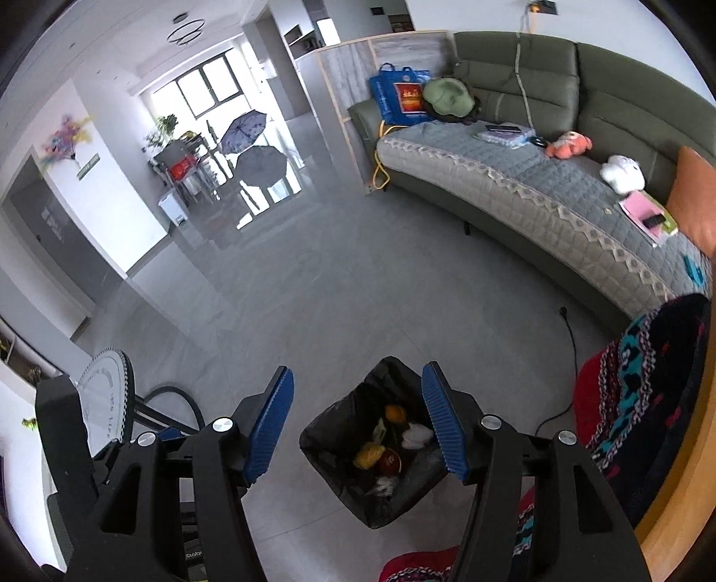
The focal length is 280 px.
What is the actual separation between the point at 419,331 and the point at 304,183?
5.639 ft

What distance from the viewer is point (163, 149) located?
91.75 inches

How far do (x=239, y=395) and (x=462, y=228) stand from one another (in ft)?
4.141

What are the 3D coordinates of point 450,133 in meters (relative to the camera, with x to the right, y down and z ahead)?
(0.407, -0.750, 1.006)

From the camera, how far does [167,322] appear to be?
149.1 cm

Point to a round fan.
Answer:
(108, 399)

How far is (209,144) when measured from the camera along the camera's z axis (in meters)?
3.158

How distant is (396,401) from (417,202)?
1.144 m

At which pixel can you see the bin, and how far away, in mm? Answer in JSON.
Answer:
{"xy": [340, 417], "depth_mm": 662}

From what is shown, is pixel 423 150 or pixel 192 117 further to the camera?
pixel 192 117

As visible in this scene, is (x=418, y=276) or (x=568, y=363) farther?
(x=418, y=276)

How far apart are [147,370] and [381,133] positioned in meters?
1.907

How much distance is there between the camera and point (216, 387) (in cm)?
105.8

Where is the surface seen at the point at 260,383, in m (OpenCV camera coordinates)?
(-0.397, 0.327, 1.020)

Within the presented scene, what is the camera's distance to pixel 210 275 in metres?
1.648

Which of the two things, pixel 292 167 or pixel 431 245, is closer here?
pixel 431 245

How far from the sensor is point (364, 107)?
3.855ft

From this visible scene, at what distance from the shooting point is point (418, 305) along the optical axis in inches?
41.40

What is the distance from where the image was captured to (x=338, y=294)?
1.202m
